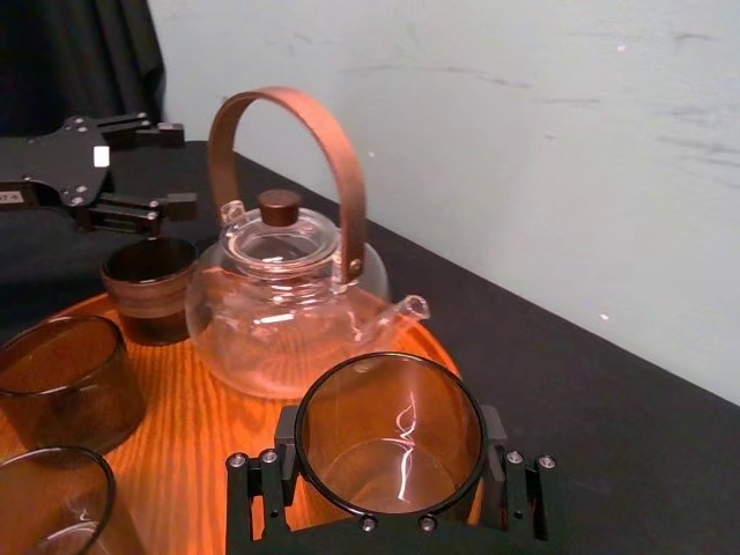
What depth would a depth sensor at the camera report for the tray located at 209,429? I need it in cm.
About 28.9 centimeters from the camera.
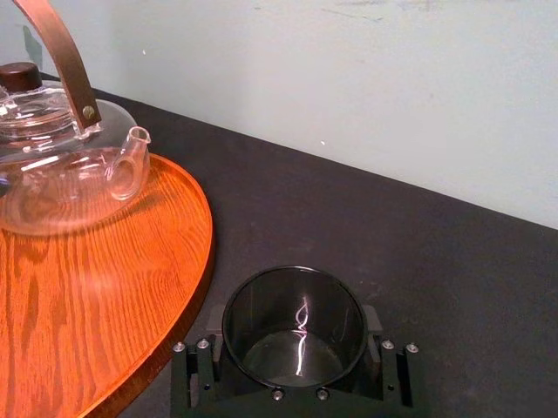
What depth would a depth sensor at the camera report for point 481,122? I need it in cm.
About 30.4 centimeters from the camera.
